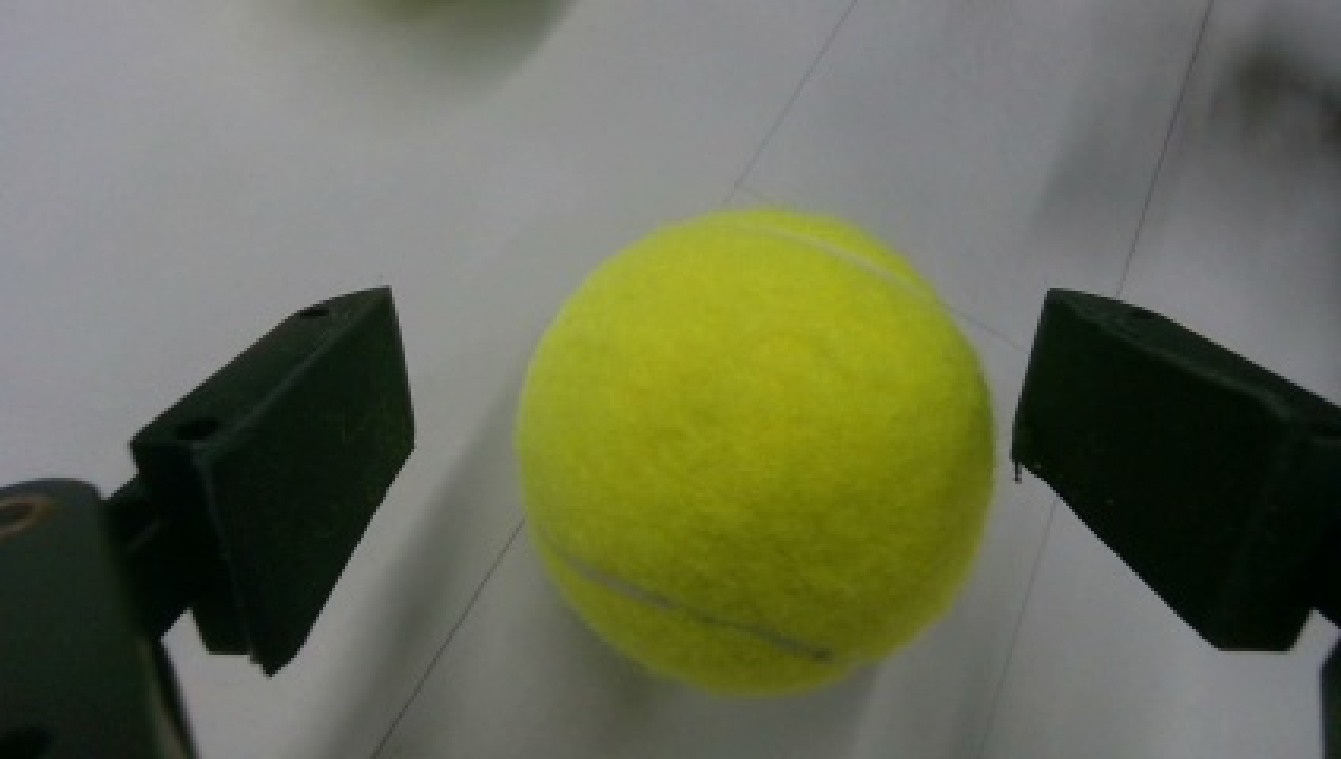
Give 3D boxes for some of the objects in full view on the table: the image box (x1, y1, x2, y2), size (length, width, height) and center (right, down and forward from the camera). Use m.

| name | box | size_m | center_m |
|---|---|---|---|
| yellow tennis ball | [516, 209, 993, 693] | [0.054, 0.051, 0.064] | [0.006, 0.014, 0.099] |

